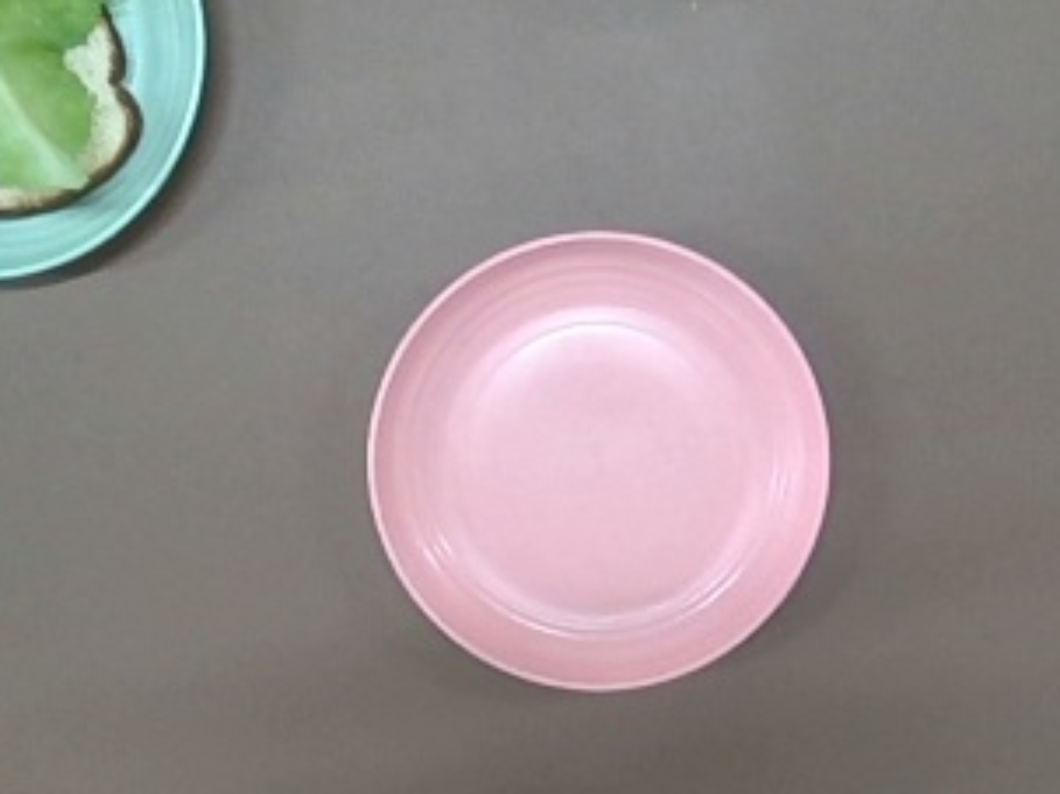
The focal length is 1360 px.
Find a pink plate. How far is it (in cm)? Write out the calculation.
Pixel: (599, 435)
Edges: (369, 459), (827, 459)
Size in the image = 827 - 369 = 458 px
True size ≈ 19.7 cm
Distance = focal length · true size / size in the image = 1360 · 19.7 / 458 = 58.5 cm
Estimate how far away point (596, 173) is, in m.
0.588
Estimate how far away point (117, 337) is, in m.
0.599
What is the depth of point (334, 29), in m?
0.581
